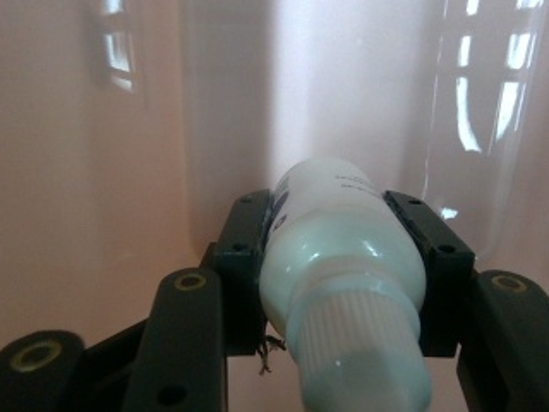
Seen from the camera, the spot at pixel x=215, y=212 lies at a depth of 16.6 centimeters.
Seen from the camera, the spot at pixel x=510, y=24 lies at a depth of 13.8 centimeters.
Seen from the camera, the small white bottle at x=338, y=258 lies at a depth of 7.1 centimeters.
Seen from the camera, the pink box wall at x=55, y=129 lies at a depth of 15.6 centimeters.
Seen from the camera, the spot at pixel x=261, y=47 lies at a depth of 14.4 centimeters.
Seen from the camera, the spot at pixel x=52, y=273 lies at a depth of 17.7 centimeters.
